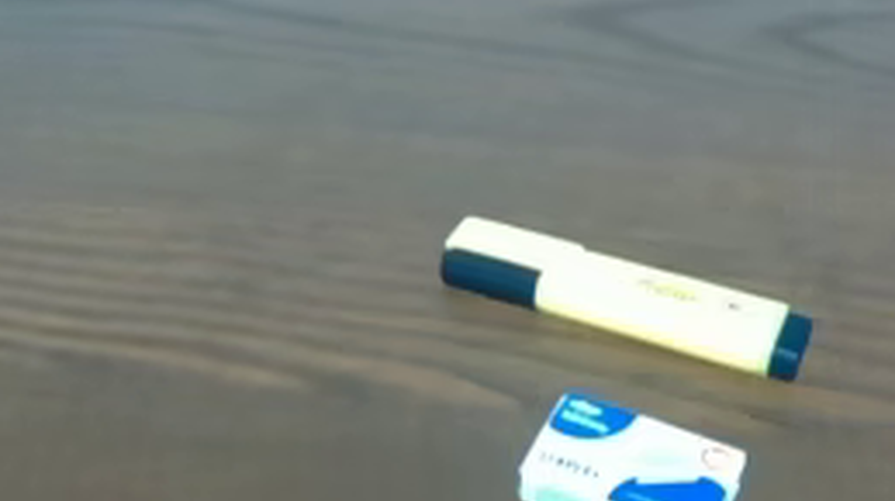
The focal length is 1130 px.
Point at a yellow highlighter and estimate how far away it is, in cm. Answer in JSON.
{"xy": [737, 329], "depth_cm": 33.6}
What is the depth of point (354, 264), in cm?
37.1
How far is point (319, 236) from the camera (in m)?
0.381
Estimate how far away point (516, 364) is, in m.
0.339
